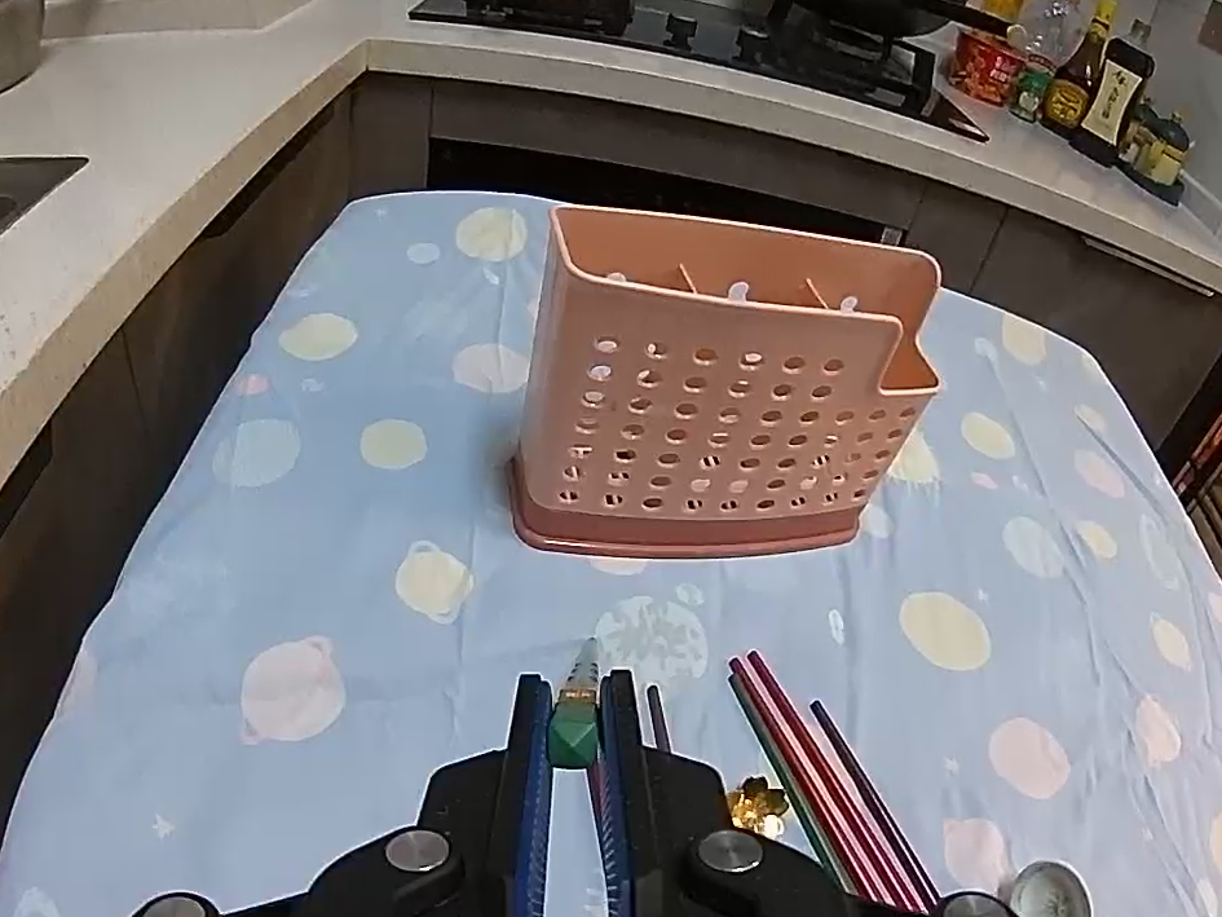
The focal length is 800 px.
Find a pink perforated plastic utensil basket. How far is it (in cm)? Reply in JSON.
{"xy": [726, 388], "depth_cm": 30.8}
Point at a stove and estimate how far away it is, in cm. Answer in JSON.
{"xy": [589, 3], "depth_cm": 93.5}
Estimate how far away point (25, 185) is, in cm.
44.2
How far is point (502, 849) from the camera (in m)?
0.083
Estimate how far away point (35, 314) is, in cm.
34.1
